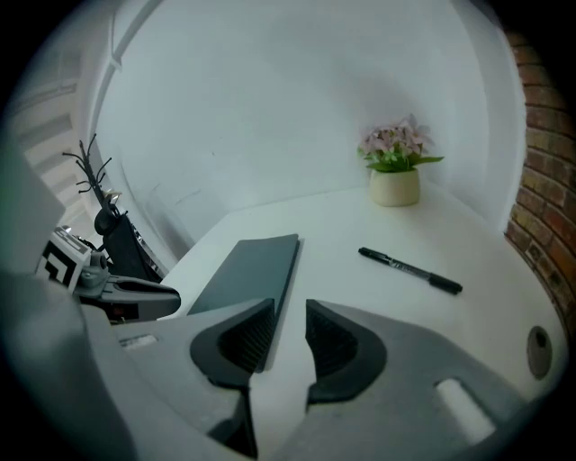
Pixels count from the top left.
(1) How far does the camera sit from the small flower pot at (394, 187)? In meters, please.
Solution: Approximately 0.256 meters.
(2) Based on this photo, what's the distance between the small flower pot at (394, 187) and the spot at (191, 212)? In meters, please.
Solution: My estimate is 0.910 meters.
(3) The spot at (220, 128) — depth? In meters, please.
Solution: Looks like 0.408 meters.
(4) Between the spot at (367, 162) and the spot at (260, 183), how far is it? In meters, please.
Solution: That's roughly 0.381 meters.
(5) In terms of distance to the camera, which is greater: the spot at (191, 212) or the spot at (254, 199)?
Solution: Looks like the spot at (191, 212).
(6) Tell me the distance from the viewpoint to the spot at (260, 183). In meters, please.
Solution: I'd estimate 0.497 meters.
